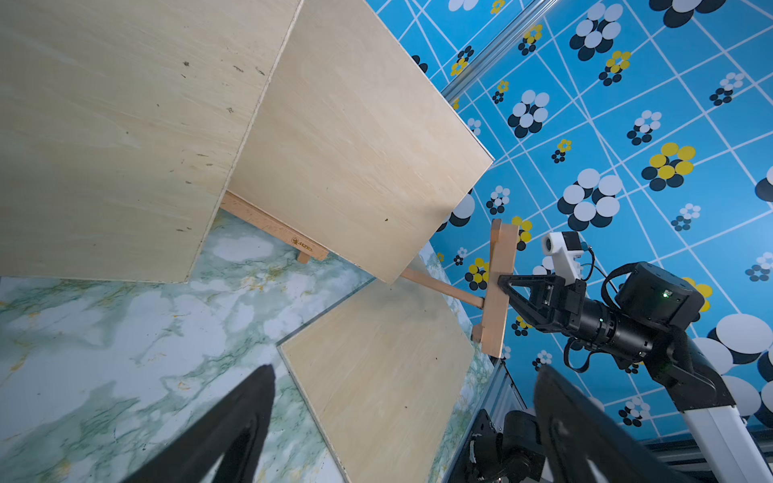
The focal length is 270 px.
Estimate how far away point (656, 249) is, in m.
0.604
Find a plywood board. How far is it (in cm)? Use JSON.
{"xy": [363, 159], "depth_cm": 40.0}
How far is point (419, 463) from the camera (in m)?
0.452
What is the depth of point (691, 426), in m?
0.338
